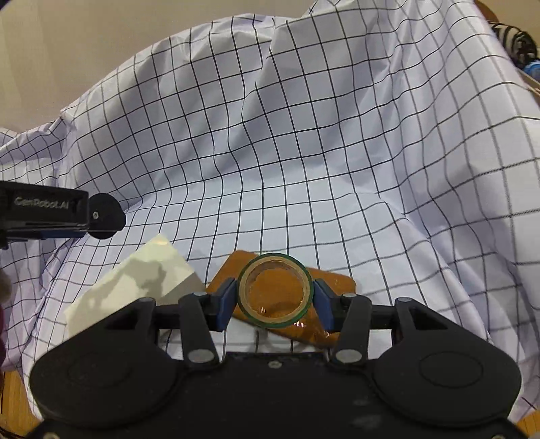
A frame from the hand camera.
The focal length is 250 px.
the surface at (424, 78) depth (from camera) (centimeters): 24.5
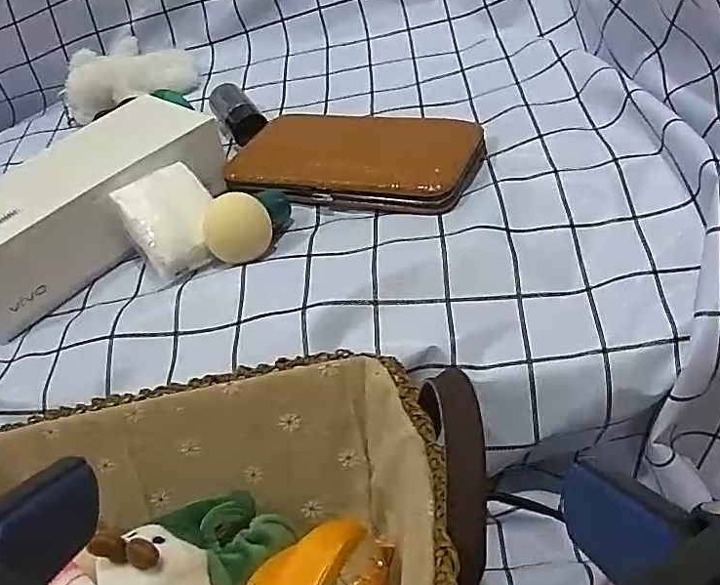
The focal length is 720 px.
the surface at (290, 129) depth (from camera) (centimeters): 45.1
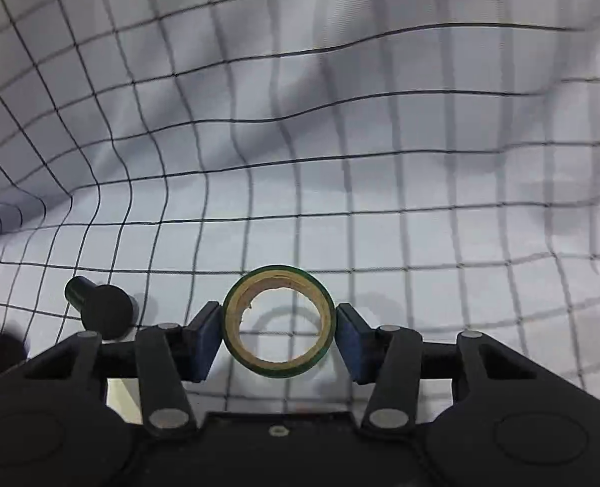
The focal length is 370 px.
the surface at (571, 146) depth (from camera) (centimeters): 15.4
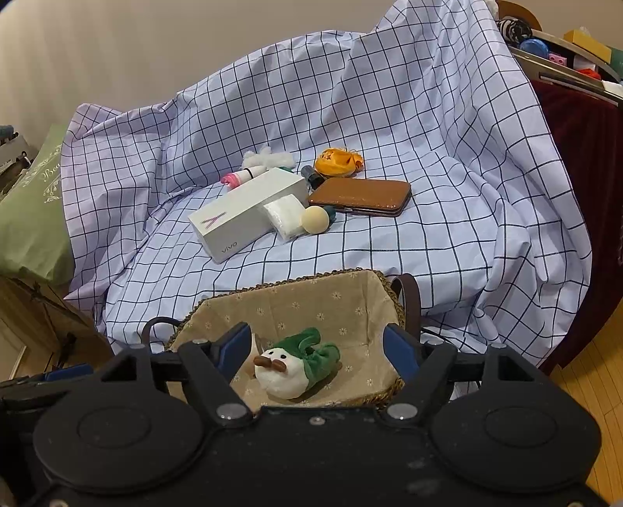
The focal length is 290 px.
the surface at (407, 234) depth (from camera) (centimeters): 34.1
